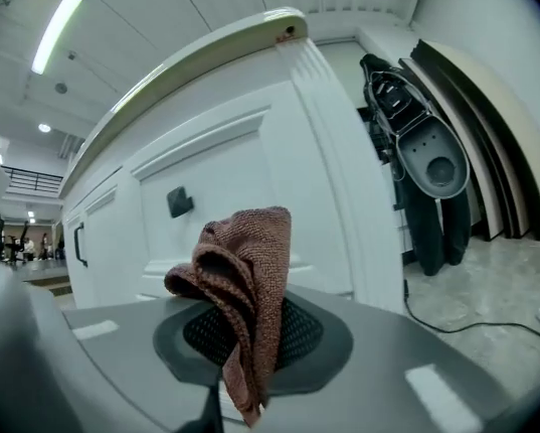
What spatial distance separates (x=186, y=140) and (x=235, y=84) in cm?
9.8

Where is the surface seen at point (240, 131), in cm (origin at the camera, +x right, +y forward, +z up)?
(-3.0, 14.4, 9.0)

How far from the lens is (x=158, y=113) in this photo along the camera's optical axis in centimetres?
18.3

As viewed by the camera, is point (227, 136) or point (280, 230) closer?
point (280, 230)

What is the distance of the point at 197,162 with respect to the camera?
16.0 cm

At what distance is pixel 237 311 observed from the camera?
0.246ft

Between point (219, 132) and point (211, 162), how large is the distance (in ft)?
0.114

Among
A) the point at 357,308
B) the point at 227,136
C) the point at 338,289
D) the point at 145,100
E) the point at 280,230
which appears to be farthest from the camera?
the point at 145,100

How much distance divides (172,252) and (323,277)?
0.175 meters

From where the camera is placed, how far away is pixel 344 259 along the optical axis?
0.124 metres

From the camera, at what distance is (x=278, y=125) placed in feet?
0.447

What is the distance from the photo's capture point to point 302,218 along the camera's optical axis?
0.133 meters

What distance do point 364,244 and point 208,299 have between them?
0.126 meters

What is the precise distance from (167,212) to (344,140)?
0.714 ft

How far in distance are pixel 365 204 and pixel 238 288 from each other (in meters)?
0.120

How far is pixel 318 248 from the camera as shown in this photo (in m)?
0.129

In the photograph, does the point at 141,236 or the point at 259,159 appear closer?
the point at 259,159

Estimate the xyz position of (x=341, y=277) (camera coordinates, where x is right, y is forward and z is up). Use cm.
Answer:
(6.3, 12.4, -5.4)

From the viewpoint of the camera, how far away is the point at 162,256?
17.2 centimetres

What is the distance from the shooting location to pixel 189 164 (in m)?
0.162

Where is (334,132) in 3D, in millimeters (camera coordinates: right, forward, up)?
(62, 127, 79)

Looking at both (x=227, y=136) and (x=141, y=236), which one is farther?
(x=141, y=236)

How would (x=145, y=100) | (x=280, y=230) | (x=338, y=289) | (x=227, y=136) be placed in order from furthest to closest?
(x=145, y=100) > (x=227, y=136) > (x=338, y=289) > (x=280, y=230)
